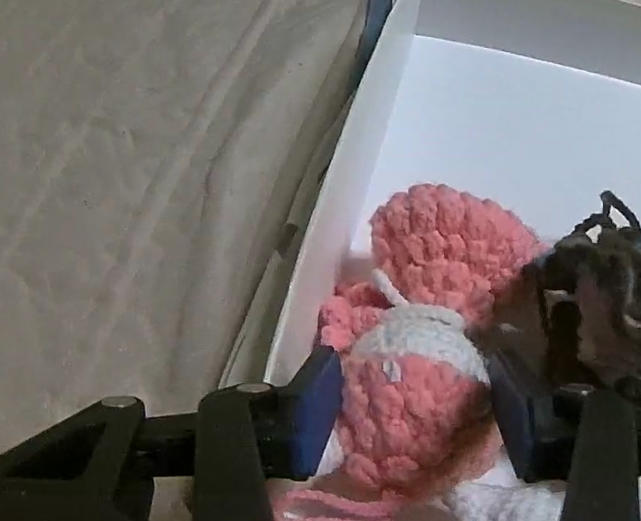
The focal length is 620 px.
From where the picture was taken, point [26, 90] is about 33.7 centimetres away.
Looking through the camera, the shallow white cardboard box located at [551, 13] is about 29.1 centimetres away.
The camera sees point [28, 494] at a depth of 7.0 centimetres.
The camera is separated from point [468, 15] by 30.7 centimetres.
The camera sees point [576, 174] at a depth of 27.0 centimetres.
